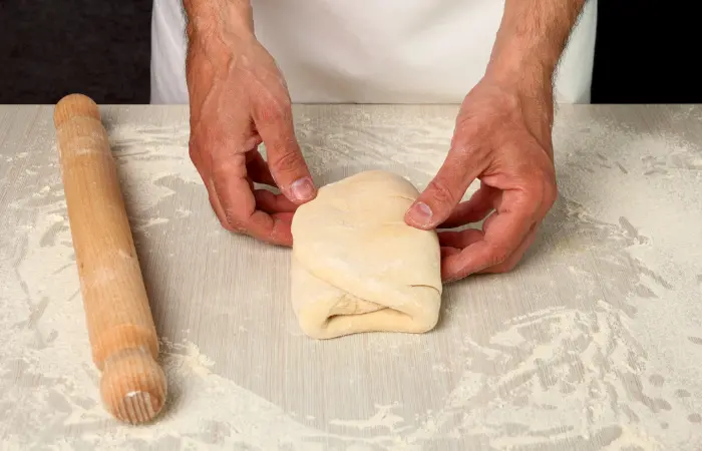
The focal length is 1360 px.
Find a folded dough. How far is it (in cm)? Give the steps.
Location: (363, 261)
Edge pixels: (351, 176), (373, 331)
Span in pixels = √((373 − 351)² + (331 − 176)²) = 157 px
True span ≈ 14.1 cm
Distance from the camera = focal length × true span / span in pixels = 1360 × 14.1 / 157 = 122.1 cm
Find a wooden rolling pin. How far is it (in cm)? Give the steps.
Location: (108, 266)
Edge pixels: (72, 94), (141, 422)
Span in pixels = √((141 − 72)² + (422 − 94)²) = 335 px
True span ≈ 30.3 cm
Distance from the camera = focal length × true span / span in pixels = 1360 × 30.3 / 335 = 123.0 cm
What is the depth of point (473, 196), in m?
1.34
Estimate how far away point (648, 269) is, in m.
1.32
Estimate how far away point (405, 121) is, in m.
1.55
